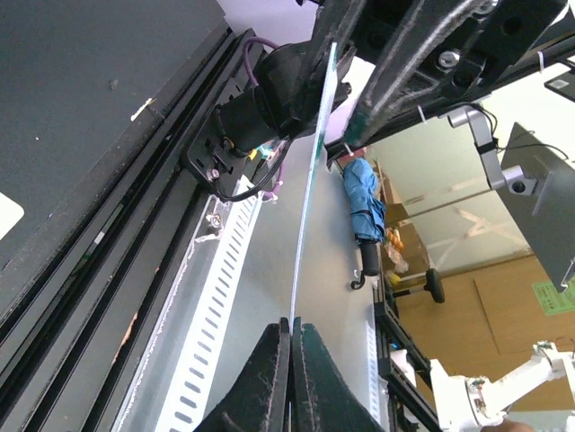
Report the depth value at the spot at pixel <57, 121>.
About 24.8 centimetres.
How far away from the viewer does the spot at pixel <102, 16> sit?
About 31.9 centimetres.
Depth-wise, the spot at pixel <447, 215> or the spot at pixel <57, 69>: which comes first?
The spot at pixel <57, 69>.
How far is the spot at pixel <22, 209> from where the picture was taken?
About 20.7 centimetres.
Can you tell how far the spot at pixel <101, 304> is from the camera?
About 23.2 centimetres.
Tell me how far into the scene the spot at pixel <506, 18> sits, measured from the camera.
About 13.1 centimetres.
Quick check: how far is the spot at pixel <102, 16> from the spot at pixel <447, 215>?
About 370.0 centimetres.
